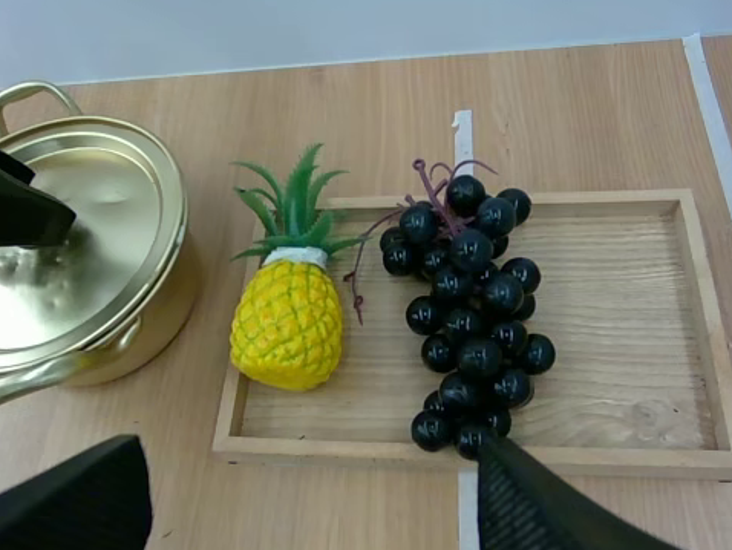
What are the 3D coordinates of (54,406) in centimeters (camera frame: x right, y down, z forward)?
(-19.0, 8.1, 36.2)

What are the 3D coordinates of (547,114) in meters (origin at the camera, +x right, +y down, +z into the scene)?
(0.126, -0.111, 0.412)

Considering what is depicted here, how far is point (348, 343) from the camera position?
0.341m

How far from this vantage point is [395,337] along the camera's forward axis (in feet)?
1.109

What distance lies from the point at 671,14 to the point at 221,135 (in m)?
0.333

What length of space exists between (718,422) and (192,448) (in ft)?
0.911

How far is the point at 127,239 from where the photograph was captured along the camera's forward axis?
32.5 centimetres

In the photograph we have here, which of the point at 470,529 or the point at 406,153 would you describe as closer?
the point at 470,529

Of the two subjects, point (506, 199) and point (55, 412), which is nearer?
point (506, 199)

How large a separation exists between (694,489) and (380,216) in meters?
0.228

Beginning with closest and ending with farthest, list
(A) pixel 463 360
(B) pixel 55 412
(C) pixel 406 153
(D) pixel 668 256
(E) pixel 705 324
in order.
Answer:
1. (A) pixel 463 360
2. (E) pixel 705 324
3. (D) pixel 668 256
4. (B) pixel 55 412
5. (C) pixel 406 153

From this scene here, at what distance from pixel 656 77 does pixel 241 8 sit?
297 millimetres

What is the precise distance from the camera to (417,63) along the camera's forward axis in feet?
1.497

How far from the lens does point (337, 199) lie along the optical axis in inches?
14.70

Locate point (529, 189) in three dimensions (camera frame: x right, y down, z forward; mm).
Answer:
(106, -55, 384)

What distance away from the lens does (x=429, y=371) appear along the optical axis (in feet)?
1.065

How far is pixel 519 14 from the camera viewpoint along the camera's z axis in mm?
421

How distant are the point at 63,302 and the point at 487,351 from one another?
0.217 metres

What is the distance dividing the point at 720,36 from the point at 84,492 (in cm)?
48.9

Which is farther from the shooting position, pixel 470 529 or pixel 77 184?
pixel 77 184

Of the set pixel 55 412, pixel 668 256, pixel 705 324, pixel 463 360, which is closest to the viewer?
pixel 463 360

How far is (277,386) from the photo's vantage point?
0.312 m

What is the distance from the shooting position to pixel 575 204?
34.7cm
